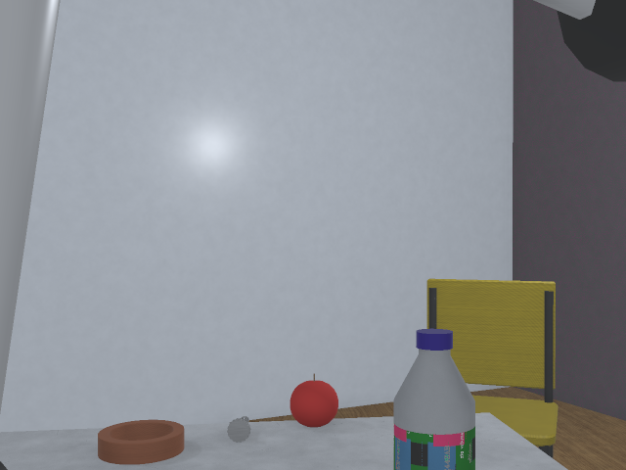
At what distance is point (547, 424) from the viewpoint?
6.518 feet

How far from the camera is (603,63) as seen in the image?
12.42 inches

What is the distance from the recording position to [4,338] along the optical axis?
1.240 ft

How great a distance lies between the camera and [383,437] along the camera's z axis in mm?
900

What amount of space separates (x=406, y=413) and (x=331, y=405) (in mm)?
397

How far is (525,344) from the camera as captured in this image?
7.447 feet

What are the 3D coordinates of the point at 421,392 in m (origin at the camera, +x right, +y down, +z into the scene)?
(0.085, 0.123, 0.544)

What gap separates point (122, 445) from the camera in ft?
2.644

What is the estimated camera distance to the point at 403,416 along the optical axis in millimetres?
549

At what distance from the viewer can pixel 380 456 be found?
822mm

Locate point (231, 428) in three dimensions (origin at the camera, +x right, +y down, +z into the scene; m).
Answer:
(-0.102, 0.243, 0.884)

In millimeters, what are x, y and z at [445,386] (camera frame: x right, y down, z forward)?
(104, 118, 543)

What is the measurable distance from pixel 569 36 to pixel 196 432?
2.474 feet

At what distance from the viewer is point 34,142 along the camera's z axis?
379 mm

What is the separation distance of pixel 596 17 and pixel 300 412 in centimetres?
72.8
